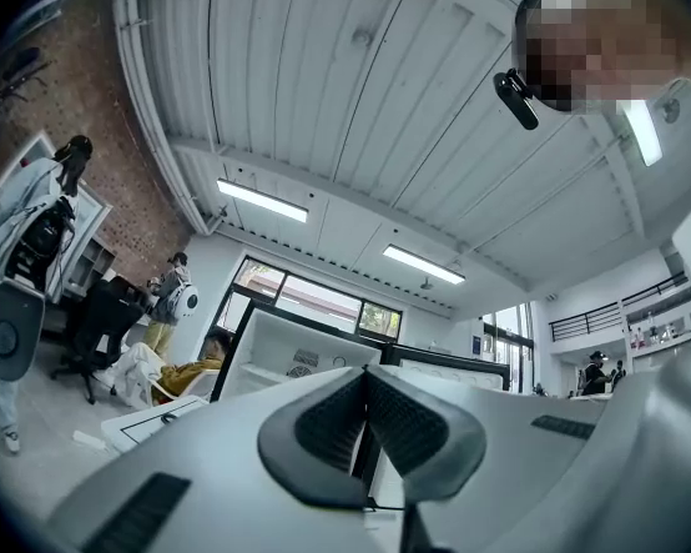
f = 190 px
What depth would a depth sensor at the camera report for the point at (482, 298)? No need to be exact.
approximately 3.4 m
What depth would a depth sensor at the camera report for the point at (515, 361)? No need to be exact.
approximately 4.4 m
What depth would a depth sensor at the camera report for the point at (235, 256)? No need to be exact.
approximately 3.5 m
What depth would a depth sensor at the camera report for the point at (420, 302)? No need to be exact.
approximately 4.0 m
What depth would a depth sensor at the camera report for the point at (389, 217)? No need to be exact.
approximately 2.0 m
